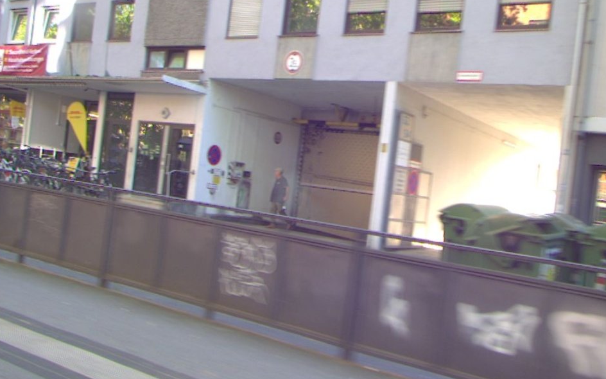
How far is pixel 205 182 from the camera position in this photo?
18914 mm

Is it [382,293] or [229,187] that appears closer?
[382,293]

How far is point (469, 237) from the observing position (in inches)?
353

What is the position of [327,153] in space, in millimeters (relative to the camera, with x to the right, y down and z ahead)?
(931, -1297, 23623)

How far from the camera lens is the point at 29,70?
70.8 ft

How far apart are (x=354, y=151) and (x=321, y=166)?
90.8 inches

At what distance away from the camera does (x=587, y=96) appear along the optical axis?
39.2 feet

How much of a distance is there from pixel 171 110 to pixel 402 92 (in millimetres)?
7612

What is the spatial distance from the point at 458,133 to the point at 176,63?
8670 mm

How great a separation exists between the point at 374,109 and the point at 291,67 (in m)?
4.19

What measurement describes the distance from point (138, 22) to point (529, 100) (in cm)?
1247

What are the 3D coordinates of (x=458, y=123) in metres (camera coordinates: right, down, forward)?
(4.51, -1.84, 17.97)

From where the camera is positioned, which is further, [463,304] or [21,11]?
[21,11]

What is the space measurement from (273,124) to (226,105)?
2.23 m

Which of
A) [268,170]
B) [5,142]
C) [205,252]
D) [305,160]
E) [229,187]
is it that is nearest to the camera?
[205,252]

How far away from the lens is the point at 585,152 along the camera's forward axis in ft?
39.9

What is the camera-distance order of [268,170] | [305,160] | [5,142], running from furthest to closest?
[5,142], [305,160], [268,170]

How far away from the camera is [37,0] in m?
24.0

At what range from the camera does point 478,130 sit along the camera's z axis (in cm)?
1918

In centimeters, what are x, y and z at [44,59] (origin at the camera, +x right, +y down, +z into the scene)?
(-811, -396, 2104)

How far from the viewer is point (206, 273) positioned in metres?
5.57

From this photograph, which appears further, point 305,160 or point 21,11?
point 21,11

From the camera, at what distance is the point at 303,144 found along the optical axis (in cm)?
2213
